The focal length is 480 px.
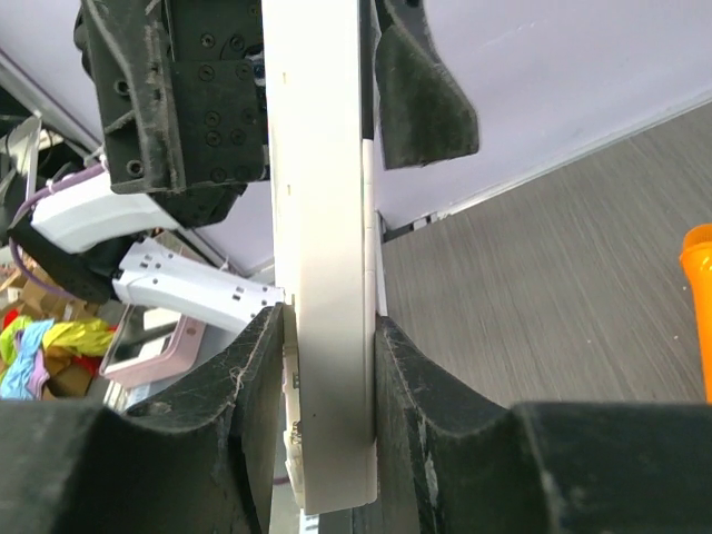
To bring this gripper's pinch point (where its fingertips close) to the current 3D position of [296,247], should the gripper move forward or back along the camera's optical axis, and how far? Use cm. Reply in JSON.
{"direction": "back", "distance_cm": 3.2}

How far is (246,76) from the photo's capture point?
0.635 ft

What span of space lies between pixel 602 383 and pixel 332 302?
42.9 centimetres

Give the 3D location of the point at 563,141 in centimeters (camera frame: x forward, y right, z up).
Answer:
(70.3, 29.9, 18.1)

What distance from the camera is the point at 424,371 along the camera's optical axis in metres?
0.097

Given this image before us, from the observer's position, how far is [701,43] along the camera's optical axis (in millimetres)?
620

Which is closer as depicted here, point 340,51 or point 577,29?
point 340,51

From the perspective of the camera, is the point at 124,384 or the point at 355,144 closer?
the point at 355,144

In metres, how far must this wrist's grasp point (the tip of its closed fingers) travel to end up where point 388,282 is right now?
0.551

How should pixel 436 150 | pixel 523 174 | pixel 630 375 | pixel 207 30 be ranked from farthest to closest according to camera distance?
pixel 523 174
pixel 630 375
pixel 207 30
pixel 436 150

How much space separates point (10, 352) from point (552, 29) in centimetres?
295.4

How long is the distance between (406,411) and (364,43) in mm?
83

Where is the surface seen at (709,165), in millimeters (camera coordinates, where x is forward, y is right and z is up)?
(550, 397, 114)

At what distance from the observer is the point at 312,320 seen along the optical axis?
0.393ft

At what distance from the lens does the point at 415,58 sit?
0.161 meters

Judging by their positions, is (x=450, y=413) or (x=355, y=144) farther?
(x=355, y=144)

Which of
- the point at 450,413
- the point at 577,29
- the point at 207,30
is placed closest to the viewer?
the point at 450,413

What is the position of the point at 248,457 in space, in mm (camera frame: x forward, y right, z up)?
(76, -17, -30)

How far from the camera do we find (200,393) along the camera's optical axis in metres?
0.082

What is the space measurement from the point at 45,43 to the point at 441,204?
60.0cm

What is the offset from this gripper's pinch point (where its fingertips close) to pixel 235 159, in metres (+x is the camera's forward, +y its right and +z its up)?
(0.047, -0.041, 0.062)

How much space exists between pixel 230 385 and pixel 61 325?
2878 mm

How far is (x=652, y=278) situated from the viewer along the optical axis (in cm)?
50.1

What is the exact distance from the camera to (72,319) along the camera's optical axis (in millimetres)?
2783

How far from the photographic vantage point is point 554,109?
68.0 cm

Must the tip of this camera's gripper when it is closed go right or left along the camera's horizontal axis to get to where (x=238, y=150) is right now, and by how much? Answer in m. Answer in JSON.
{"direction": "left", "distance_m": 0.040}

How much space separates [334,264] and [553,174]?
0.622 meters
